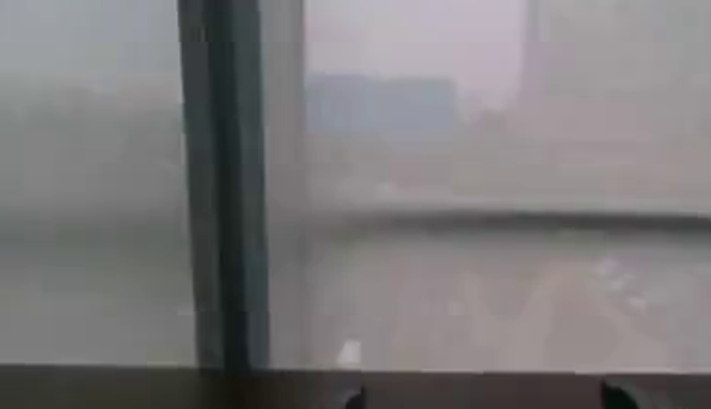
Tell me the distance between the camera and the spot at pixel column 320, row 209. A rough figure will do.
The camera is 849 mm from the spot at pixel column 320, row 209.
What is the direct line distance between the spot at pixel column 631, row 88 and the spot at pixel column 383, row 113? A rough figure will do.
I'd say 329 mm.
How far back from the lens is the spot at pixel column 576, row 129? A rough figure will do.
Somewhere near 801 mm.
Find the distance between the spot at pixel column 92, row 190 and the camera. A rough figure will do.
866 mm, roughly.
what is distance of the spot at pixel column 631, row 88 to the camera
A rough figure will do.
The depth is 786 mm.
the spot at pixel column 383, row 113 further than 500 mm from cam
yes
